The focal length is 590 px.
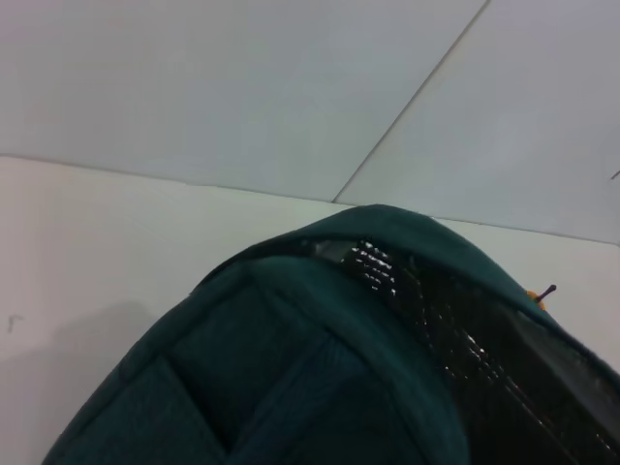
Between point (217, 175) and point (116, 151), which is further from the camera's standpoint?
point (217, 175)

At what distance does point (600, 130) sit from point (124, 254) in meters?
0.51

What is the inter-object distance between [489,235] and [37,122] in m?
0.51

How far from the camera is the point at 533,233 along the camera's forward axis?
77.6cm

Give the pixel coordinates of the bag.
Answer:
(320, 368)

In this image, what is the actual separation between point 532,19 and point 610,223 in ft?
1.58

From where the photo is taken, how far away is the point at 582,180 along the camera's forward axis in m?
0.71

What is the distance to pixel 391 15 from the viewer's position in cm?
41.6

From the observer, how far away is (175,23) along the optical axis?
1.192 ft

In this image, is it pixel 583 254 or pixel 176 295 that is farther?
pixel 583 254

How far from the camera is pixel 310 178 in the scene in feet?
1.73

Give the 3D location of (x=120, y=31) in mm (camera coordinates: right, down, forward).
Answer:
(-109, -122, 354)

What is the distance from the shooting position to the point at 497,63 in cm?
49.3

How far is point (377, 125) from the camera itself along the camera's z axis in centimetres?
50.1

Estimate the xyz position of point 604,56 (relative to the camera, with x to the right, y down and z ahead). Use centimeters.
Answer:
(27.1, -16.1, 53.7)

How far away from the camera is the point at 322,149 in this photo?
50.0cm

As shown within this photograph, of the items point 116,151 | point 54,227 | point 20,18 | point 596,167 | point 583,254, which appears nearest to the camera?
point 20,18

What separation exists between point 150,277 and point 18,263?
0.261 feet
